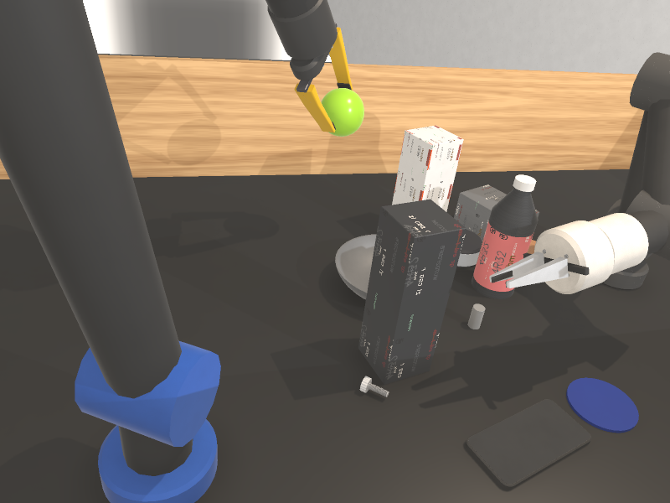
Distance (the box at x=409, y=287, the bottle at x=506, y=237) - 273mm
depth reading for the box at x=409, y=287 - 628mm
the bottle at x=506, y=237 range from camera - 831mm
the coaster at x=602, y=405 range from camera - 710mm
the cylinder at x=476, y=316 camera distance - 806mm
the spot at pixel x=0, y=174 vs the spot at pixel x=450, y=434 nearer - the spot at pixel x=450, y=434
depth at the spot at pixel x=423, y=162 - 898mm
which farther the spot at pixel x=470, y=199 or the spot at pixel x=83, y=117 - the spot at pixel x=470, y=199
